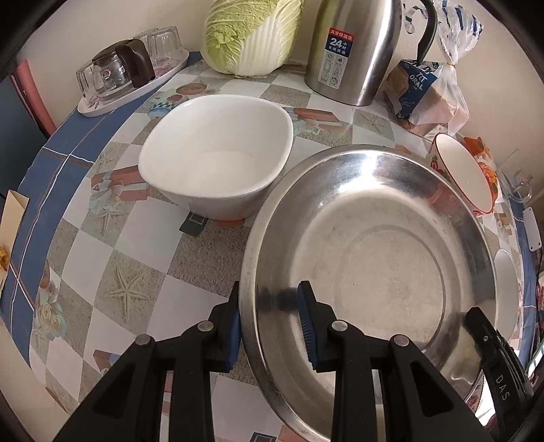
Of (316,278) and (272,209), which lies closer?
(272,209)

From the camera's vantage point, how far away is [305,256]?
140 mm

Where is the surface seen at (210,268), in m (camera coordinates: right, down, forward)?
(-0.048, 0.027, 0.158)

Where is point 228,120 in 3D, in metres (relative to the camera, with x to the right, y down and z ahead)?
(-0.040, -0.104, 0.170)

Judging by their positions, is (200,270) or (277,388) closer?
(277,388)

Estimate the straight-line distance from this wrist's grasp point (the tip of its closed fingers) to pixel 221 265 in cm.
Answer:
5.0

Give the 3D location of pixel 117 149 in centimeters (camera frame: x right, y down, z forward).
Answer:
(-19.9, -10.9, 19.9)

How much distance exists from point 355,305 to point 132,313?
0.574ft

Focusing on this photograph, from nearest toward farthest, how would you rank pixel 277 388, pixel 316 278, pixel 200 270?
pixel 277 388 < pixel 316 278 < pixel 200 270

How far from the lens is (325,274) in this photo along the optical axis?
13.7 cm

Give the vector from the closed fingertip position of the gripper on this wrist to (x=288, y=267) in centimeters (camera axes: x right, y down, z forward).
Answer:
(1.1, -1.3, 0.3)

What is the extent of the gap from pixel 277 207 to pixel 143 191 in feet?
0.49

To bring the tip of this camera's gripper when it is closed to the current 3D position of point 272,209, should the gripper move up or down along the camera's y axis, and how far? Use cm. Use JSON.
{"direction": "up", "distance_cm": 4.8}

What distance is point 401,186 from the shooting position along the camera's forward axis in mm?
159

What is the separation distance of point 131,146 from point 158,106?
83mm

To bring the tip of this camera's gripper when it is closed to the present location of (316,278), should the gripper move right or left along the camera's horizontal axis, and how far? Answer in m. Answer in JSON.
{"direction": "right", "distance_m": 0.030}

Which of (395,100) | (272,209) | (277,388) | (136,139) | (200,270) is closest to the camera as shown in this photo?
(277,388)

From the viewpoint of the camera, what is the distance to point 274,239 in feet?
0.40

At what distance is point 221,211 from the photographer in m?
0.14

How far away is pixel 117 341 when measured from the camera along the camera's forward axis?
4.92 inches

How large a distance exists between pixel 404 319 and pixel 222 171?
206mm

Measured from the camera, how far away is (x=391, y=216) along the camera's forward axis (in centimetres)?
15.7

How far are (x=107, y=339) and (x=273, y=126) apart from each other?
0.23m

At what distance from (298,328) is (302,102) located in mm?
278

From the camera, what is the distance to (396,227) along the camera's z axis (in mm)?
154

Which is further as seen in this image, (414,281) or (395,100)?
(395,100)

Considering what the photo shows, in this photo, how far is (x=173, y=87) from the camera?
252mm
